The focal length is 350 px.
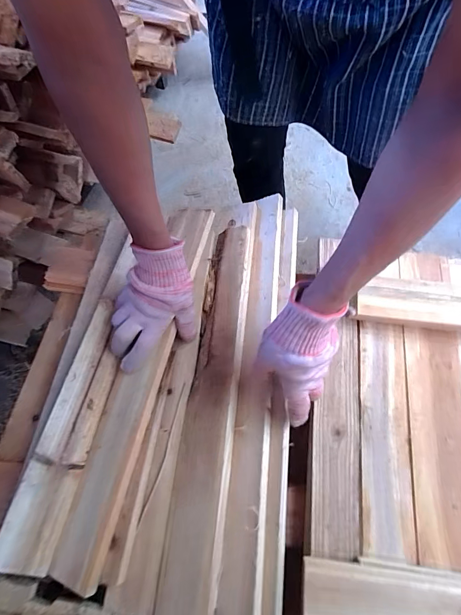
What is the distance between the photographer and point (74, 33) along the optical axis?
0.887 feet

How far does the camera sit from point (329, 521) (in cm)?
43.3

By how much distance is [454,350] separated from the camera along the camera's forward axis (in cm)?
49.1

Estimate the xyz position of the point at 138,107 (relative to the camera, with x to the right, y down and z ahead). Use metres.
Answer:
(-0.097, -0.212, 0.351)

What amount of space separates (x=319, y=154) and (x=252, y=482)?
98.5 cm

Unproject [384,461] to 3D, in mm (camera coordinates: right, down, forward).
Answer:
(194, 191, 454)

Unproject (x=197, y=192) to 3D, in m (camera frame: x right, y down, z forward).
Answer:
(-0.102, -0.360, 1.050)

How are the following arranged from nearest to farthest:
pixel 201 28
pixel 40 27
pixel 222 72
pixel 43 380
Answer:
pixel 40 27 → pixel 222 72 → pixel 43 380 → pixel 201 28

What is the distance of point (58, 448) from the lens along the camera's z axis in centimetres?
45.2

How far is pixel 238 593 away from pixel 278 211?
0.498 m

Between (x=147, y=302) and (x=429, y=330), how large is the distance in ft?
1.310

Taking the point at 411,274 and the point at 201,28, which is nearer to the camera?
the point at 411,274

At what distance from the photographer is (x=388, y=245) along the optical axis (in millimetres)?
292

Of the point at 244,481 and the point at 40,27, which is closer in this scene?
the point at 40,27

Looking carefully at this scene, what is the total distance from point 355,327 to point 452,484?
0.710 ft

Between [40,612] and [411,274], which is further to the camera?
[411,274]

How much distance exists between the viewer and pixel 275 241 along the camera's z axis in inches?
21.80

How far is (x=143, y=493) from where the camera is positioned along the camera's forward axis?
1.474ft

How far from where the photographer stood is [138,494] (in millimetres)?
444

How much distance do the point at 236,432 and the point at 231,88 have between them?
49.9cm

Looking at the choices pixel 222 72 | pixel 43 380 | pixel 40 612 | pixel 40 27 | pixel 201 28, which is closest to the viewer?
pixel 40 27

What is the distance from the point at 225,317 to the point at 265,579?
300 mm

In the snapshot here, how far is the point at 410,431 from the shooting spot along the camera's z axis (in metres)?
0.464
